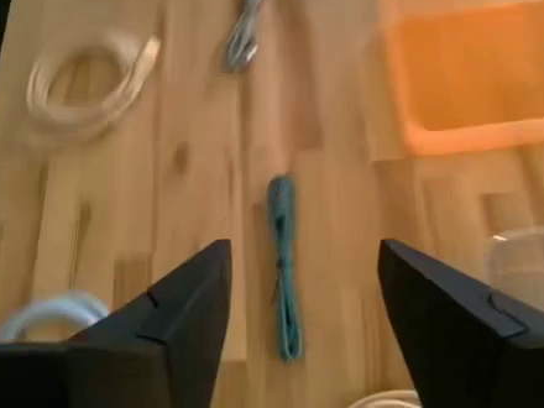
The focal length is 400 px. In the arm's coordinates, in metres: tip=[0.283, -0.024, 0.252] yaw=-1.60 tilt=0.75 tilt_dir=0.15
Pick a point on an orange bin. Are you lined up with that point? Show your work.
Orange bin: pixel (522, 42)
Where the gripper would land if it went straight down: (334, 316)
Offset right in the picture ≈ 0.208 m
Offset up in the picture ≈ 0.266 m
Picture right, in the arm's axes = (cos(yaw), sin(yaw)) = (cos(-1.60), sin(-1.60)) = (-0.029, -1.000)
Picture up, in the arm's axes = (-sin(yaw), cos(yaw)) = (1.000, -0.029)
Move = offset right * picture right + offset up * picture up = 0.208 * (-0.029, -1.000) + 0.266 * (1.000, -0.029) = (0.260, -0.216) m
New position = tip + move = (0.283, -0.024) + (0.260, -0.216) = (0.543, -0.240) m
Length of the move = sqrt(0.260^2 + (-0.216)^2) = 0.338 m
Lined up (within 0.02 m)? 0.338 >= 0.02, so no
